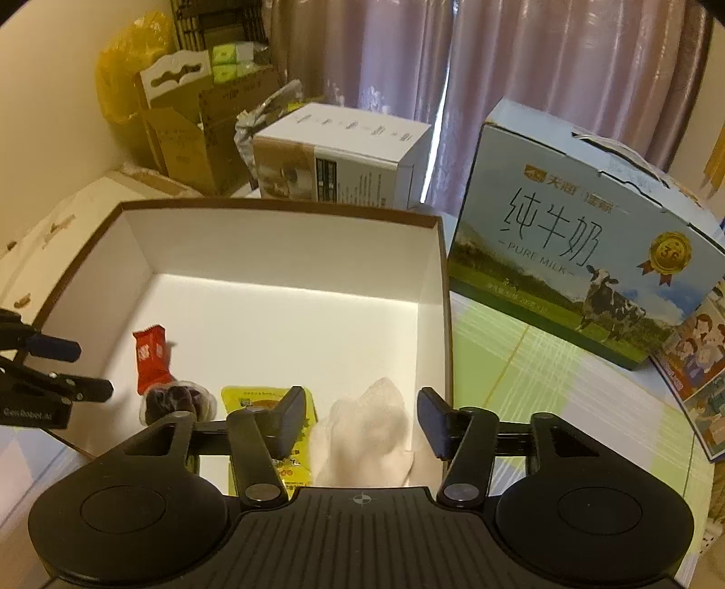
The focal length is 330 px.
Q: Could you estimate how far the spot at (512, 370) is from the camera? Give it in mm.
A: Depth: 323 mm.
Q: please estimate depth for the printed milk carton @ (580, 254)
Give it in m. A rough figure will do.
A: Estimated at 0.26 m.
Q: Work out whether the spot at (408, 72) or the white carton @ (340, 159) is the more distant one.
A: That would be the spot at (408, 72).
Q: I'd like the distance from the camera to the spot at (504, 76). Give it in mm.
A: I'd say 888 mm.
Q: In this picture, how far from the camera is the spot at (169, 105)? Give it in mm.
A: About 863 mm from the camera.
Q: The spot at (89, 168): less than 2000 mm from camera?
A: Yes.
